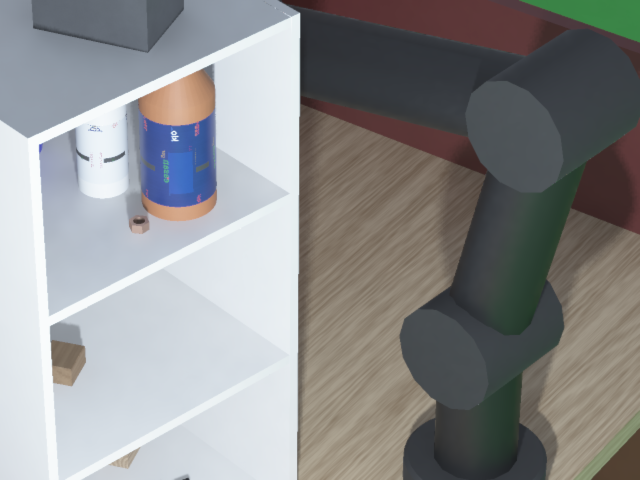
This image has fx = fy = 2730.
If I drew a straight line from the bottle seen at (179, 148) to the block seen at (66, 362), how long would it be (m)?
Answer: 0.26 m.
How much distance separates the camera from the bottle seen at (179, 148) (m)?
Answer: 2.37 m.
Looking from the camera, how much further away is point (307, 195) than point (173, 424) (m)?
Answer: 0.63 m.
